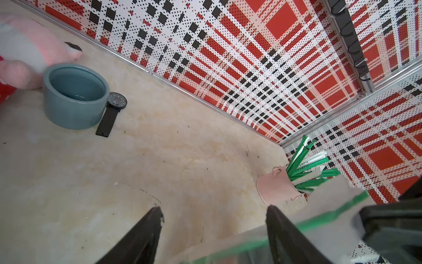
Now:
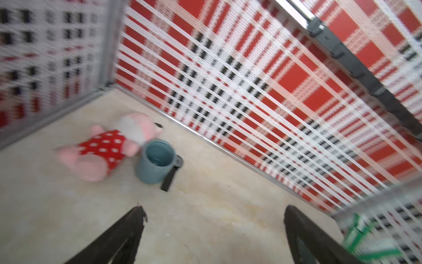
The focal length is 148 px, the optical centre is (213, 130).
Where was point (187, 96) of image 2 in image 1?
[120, 11]
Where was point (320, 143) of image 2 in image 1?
[278, 77]
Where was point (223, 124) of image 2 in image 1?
[177, 57]
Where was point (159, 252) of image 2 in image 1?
[105, 203]
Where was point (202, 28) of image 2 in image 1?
out of view
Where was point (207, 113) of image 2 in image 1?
[153, 39]
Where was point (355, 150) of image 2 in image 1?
[306, 83]
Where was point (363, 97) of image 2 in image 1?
[323, 20]
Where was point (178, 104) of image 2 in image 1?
[108, 25]
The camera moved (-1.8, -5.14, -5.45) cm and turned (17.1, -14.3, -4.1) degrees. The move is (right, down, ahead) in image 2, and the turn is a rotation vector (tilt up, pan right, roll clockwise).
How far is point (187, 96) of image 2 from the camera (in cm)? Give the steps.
Match in image 1: (120, 11)
Lens distortion: small, but non-square pixels can throw off triangulation
Depth by eye ≈ 55.4 cm
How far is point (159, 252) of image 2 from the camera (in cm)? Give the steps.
Match in image 1: (105, 203)
Lens distortion: small, but non-square pixels can throw off triangulation
Depth by eye ≈ 28.1 cm
